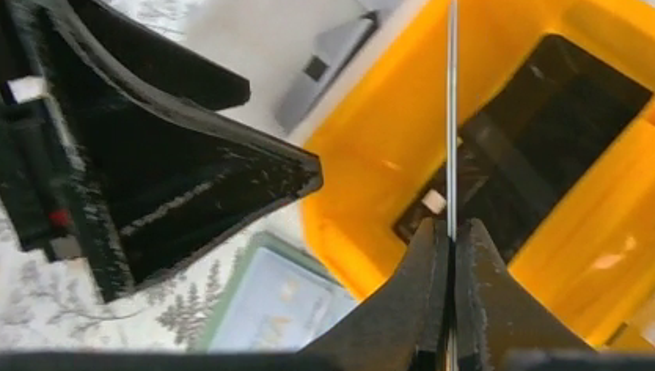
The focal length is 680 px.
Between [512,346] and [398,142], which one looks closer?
[512,346]

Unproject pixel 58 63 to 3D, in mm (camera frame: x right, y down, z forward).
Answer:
(-71, -33, 199)

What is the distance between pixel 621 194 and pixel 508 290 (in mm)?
147

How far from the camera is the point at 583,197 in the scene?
0.23m

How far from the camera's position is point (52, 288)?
509mm

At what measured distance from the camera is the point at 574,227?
231 mm

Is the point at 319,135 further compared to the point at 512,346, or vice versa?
the point at 319,135

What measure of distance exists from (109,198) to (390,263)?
14.3 cm

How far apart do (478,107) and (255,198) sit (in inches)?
5.83

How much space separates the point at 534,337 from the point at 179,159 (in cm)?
17.0

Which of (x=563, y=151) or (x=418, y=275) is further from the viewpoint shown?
(x=563, y=151)

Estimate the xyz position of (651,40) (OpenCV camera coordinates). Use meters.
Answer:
(0.123, -0.055, 0.240)

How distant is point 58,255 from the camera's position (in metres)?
0.24

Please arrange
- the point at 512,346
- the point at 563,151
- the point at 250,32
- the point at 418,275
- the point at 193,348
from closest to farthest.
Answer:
1. the point at 512,346
2. the point at 418,275
3. the point at 563,151
4. the point at 250,32
5. the point at 193,348

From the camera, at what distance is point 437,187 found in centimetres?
34.9

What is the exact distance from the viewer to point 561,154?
12.40 inches

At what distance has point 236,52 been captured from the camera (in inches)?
15.41

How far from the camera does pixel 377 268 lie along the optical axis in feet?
1.04

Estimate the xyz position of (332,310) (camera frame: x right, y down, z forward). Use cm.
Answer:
(0.4, 6.5, 36.5)

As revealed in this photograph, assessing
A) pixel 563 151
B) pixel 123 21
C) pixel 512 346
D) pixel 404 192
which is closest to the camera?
pixel 512 346

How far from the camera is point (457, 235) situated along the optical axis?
0.13 meters

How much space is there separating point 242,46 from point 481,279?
12.21 inches

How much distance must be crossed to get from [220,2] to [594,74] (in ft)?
0.65
